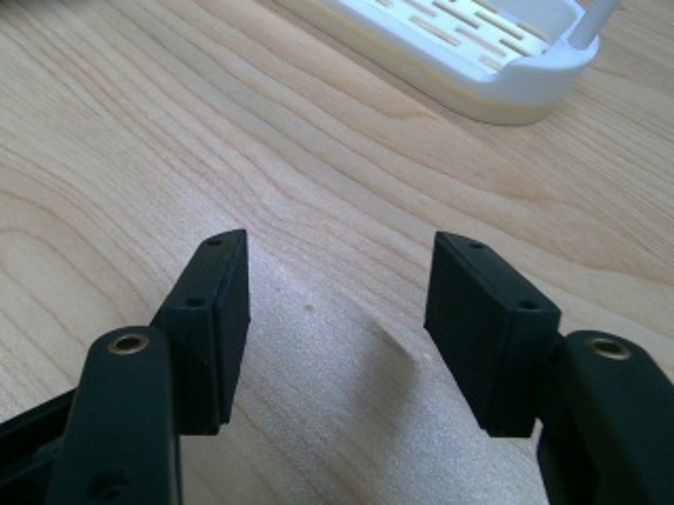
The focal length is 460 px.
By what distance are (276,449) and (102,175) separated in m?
0.090

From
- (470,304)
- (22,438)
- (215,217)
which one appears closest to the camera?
(22,438)

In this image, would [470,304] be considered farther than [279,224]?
No

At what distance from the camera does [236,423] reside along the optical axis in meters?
0.100

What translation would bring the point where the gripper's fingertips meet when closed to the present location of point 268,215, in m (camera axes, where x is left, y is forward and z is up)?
(0.020, 0.019, 0.017)

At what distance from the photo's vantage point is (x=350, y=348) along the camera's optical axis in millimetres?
115

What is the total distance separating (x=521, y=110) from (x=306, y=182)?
0.086 meters

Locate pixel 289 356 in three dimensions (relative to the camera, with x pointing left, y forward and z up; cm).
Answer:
(1.2, 11.1, -2.5)

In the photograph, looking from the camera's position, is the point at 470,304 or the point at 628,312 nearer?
the point at 470,304

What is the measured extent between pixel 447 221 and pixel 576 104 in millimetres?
94

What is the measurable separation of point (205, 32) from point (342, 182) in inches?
3.32

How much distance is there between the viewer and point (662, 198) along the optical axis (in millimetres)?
171

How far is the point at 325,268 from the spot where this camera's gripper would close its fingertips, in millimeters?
14

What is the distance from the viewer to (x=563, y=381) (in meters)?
0.067

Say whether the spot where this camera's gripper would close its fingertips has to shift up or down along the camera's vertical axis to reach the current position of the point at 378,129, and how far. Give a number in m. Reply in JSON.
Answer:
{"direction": "up", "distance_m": 0.049}

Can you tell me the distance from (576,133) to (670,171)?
0.121ft

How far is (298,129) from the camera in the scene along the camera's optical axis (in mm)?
152

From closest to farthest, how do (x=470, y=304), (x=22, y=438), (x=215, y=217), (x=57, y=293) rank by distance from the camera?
1. (x=22, y=438)
2. (x=470, y=304)
3. (x=57, y=293)
4. (x=215, y=217)

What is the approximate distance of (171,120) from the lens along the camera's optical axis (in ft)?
0.471

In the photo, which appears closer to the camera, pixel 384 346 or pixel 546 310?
pixel 546 310

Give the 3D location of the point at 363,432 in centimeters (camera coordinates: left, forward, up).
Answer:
(-0.6, 10.5, -4.1)

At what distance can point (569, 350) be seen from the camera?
0.068m

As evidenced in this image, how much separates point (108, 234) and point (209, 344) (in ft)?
0.221

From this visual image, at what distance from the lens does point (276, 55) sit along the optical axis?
17.0 centimetres

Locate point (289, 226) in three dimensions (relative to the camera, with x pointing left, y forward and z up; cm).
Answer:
(1.4, 13.1, 0.8)

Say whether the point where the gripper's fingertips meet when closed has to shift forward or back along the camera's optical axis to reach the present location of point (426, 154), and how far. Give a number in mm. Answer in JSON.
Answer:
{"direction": "forward", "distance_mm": 45}

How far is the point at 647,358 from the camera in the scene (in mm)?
65
